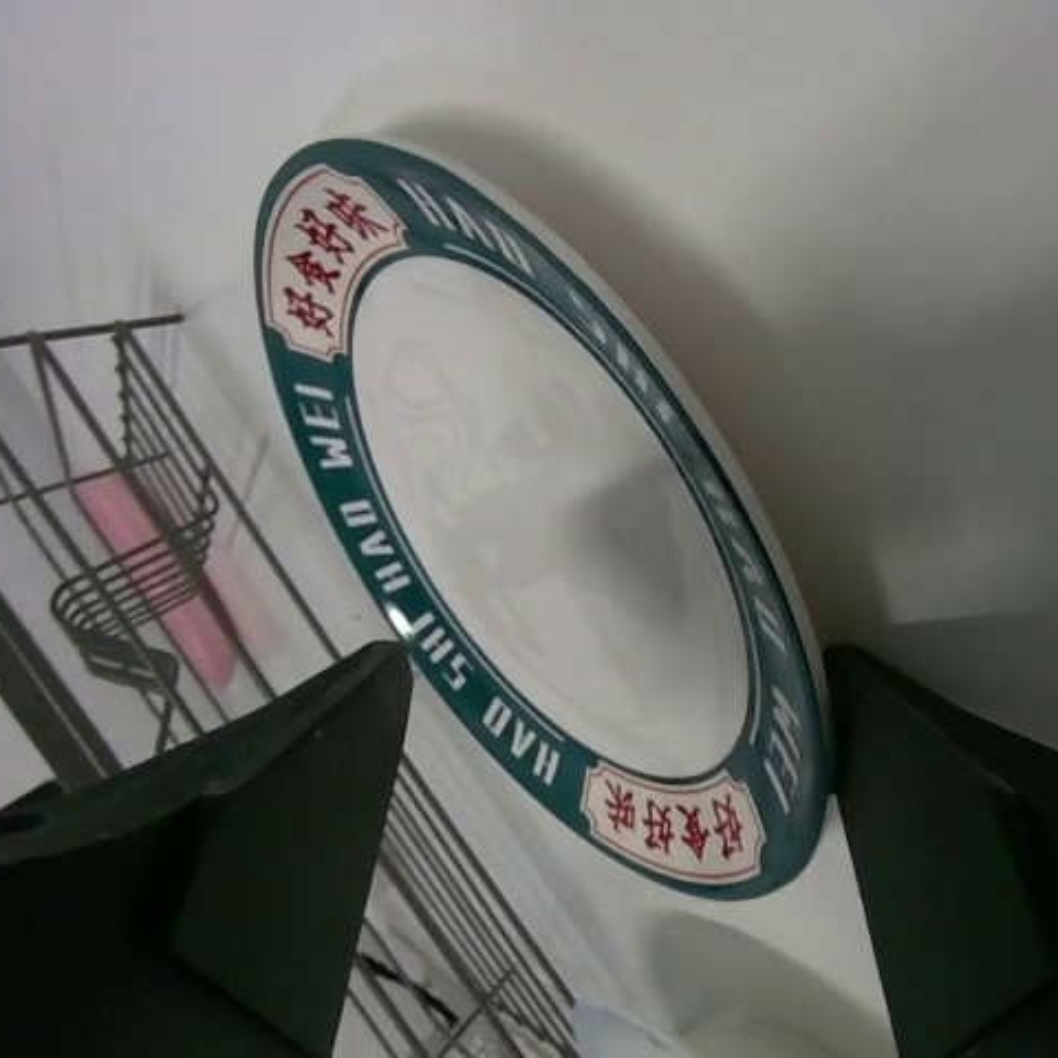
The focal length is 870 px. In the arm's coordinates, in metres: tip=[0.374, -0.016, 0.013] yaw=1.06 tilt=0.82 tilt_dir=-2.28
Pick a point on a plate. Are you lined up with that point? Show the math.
Plate: at (543, 512)
Going straight down, the gripper lands at: (699, 598)
Offset right in the image: about -0.045 m
Offset up in the image: about -0.006 m, after correcting for the viewing angle (in raw pixels, the point is above the landing spot)
Image right, in the arm's axes = (cos(yaw), sin(yaw)) = (cos(1.06), sin(1.06)) = (0.489, 0.872)
Image up, in the arm's axes = (-sin(yaw), cos(yaw)) = (-0.872, 0.489)
Move = offset right * image right + offset up * image up = -0.045 * (0.489, 0.872) + (-0.006) * (-0.872, 0.489) = (-0.017, -0.042) m
Target = tip + move = (0.374, -0.016) + (-0.017, -0.042) = (0.357, -0.058) m
Length of the move = sqrt((-0.017)^2 + (-0.042)^2) = 0.045 m
Lined up (within 0.02 m)? 0.045 >= 0.02, so no
